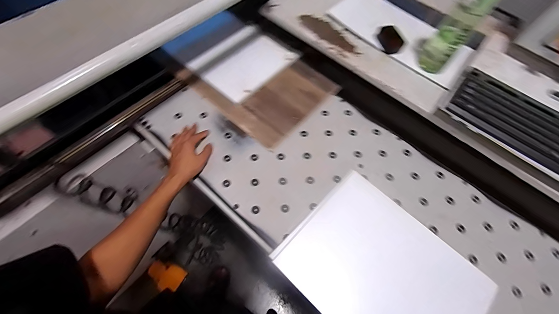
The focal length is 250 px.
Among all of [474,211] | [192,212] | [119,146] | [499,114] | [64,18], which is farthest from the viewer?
[192,212]

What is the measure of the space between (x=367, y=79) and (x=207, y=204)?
109.3cm

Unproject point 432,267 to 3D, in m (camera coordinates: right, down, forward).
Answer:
(0.331, 0.240, 0.549)

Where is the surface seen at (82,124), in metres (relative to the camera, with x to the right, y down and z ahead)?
(-0.537, -0.088, 0.688)

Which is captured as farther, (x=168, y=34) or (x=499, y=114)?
(x=499, y=114)

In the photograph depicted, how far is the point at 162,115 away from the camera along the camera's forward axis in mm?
715

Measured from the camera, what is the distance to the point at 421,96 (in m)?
0.634

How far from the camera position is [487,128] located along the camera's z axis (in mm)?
565

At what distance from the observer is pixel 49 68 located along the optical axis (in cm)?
47.6

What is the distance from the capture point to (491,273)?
0.564 meters

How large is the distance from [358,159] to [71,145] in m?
0.762

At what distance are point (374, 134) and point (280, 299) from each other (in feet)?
3.367

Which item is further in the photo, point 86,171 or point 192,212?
point 192,212

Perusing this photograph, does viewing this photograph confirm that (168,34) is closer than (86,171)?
Yes

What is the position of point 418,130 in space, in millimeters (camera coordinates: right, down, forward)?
(545, -102, 992)

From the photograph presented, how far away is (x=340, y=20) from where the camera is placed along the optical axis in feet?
2.472

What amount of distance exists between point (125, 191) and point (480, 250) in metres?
0.978

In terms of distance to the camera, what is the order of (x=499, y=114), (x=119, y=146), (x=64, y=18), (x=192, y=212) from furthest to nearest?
1. (x=192, y=212)
2. (x=119, y=146)
3. (x=499, y=114)
4. (x=64, y=18)

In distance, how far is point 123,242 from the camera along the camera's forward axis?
0.451m

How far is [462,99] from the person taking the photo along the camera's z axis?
0.576 m

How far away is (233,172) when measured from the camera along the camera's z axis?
649 millimetres

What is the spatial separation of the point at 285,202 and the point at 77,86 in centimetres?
46.8

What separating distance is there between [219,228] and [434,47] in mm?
1287
